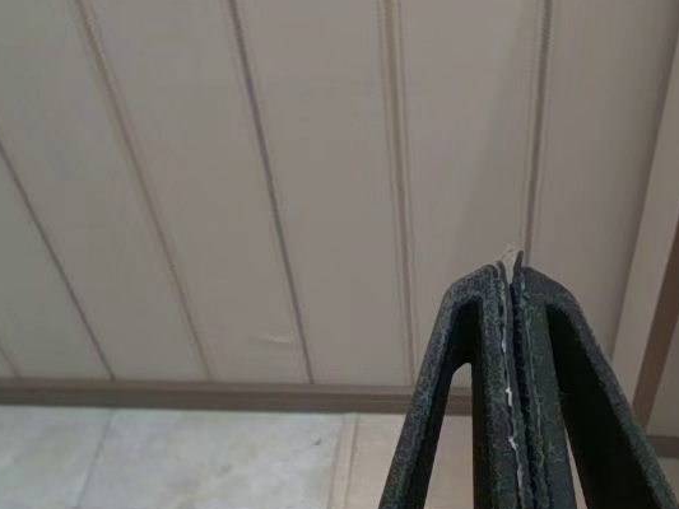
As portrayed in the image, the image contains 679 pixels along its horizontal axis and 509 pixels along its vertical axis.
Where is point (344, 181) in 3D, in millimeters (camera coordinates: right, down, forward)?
(7, -67, 783)

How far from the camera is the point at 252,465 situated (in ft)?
3.152

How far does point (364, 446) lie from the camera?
96.7 centimetres

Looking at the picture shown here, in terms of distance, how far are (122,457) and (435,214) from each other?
1.570 feet

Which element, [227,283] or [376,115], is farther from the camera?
[227,283]

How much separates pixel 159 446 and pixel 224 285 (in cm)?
23.1

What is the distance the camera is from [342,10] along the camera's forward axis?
2.201 feet

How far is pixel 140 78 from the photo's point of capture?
0.736 m

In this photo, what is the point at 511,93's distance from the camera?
0.697m

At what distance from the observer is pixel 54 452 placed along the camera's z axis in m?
0.994

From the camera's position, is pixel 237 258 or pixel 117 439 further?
pixel 117 439

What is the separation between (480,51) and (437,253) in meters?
0.226

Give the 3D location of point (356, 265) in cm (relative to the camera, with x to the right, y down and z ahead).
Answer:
(1.9, 1.3, 85.6)

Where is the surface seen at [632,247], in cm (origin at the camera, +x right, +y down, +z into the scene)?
(28.9, -0.7, 79.0)

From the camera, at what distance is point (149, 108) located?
75.5cm

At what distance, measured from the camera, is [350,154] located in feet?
2.501

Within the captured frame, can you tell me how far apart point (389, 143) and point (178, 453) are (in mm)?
467

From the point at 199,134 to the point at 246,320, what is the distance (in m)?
0.245

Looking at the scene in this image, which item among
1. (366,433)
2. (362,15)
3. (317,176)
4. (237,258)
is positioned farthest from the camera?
(366,433)

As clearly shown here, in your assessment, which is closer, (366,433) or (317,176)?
(317,176)

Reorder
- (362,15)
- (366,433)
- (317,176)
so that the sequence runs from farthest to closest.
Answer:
(366,433)
(317,176)
(362,15)

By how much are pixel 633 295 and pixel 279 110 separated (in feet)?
1.257

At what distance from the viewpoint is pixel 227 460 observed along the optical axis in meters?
0.969
